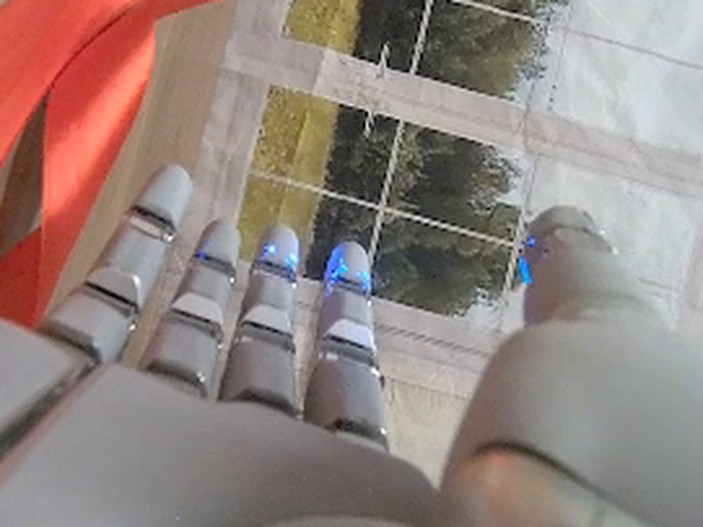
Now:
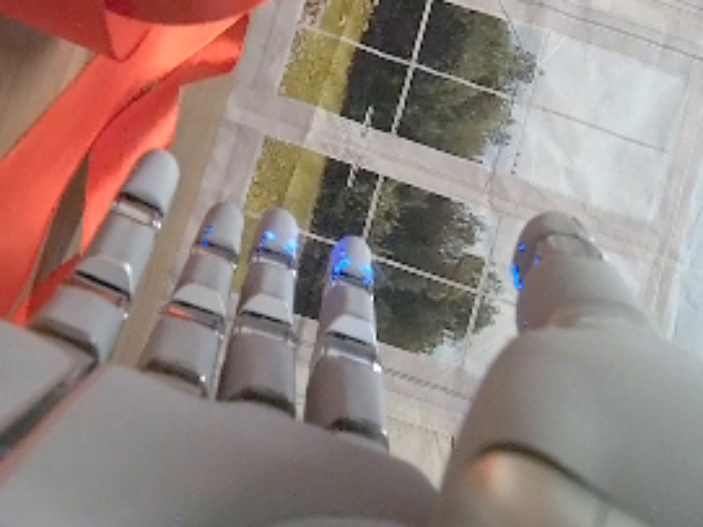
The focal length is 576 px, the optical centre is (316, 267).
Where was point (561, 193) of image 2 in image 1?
[604, 128]
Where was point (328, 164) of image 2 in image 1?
[341, 112]
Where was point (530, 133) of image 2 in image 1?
[568, 63]
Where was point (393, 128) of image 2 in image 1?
[412, 67]
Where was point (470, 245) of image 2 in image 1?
[504, 193]
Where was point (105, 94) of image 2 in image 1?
[64, 18]
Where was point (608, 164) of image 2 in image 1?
[658, 93]
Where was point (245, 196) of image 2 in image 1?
[251, 153]
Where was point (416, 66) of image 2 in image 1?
out of view
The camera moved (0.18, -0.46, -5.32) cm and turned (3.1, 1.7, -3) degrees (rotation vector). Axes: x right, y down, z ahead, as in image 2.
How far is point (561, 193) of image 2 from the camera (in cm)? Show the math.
In image 1: (604, 128)
Lens distortion: small, but non-square pixels can throw off triangulation
Depth: about 60.3 cm
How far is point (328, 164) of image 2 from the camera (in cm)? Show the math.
In image 1: (341, 112)
Lens distortion: small, but non-square pixels can throw off triangulation
Depth: about 59.2 cm
